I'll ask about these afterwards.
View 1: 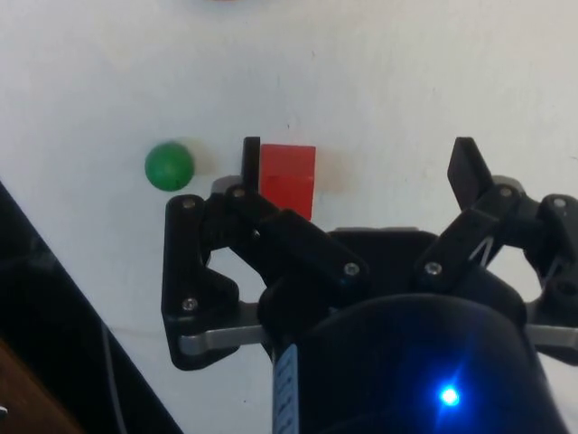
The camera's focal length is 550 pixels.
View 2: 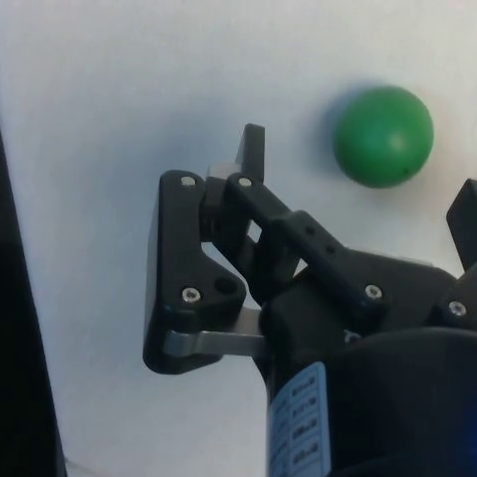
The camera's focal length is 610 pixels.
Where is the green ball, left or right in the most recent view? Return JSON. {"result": "right"}
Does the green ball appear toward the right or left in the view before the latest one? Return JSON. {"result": "left"}
